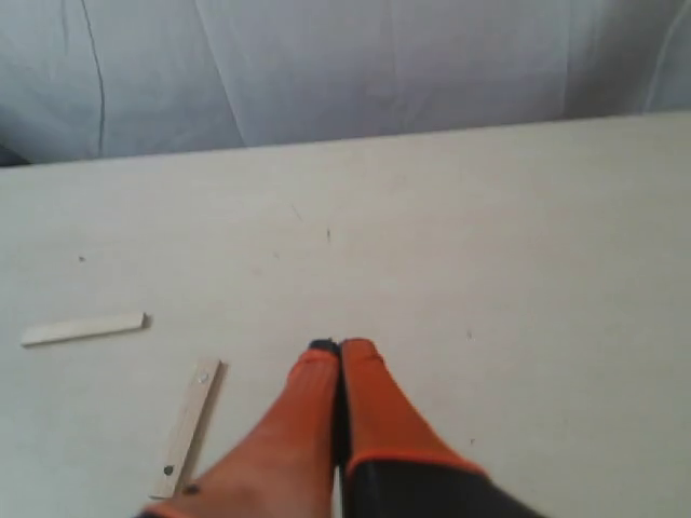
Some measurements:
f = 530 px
Do you need to move left to be aligned with the wooden stick seen at <70, 329>?
Answer:
Yes
How much does the wrist need to advance for the fingertips to be even with the wooden stick seen at <70, 329> in mm? Just the number.
Answer:
326
